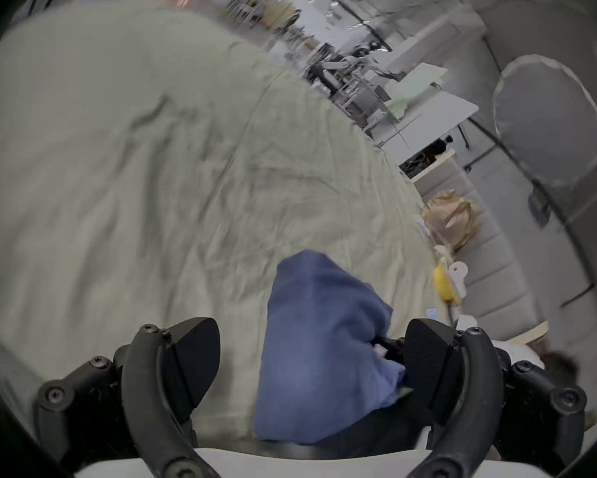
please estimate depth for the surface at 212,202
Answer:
7.8 in
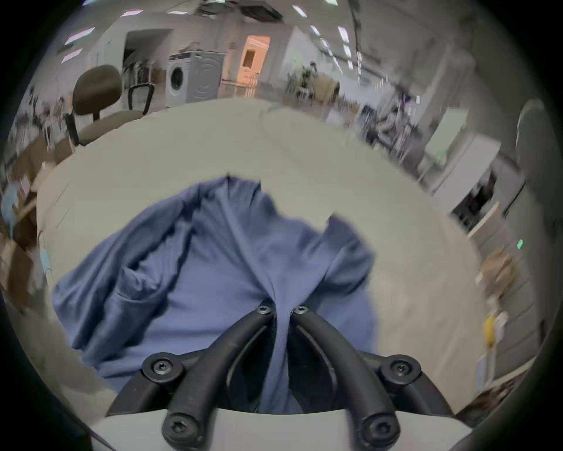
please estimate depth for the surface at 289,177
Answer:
12.3 in
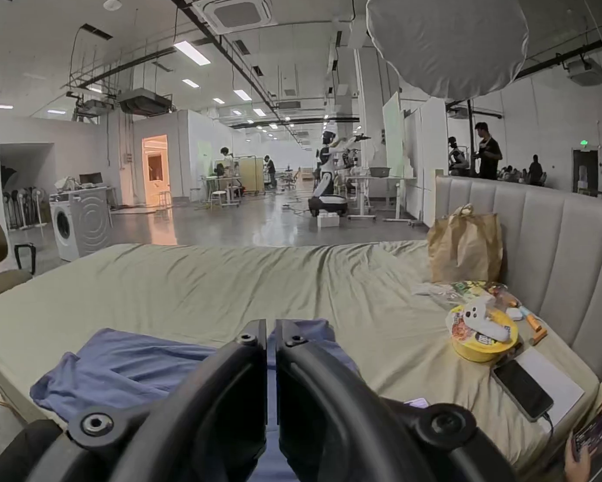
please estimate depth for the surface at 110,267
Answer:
37.1 in
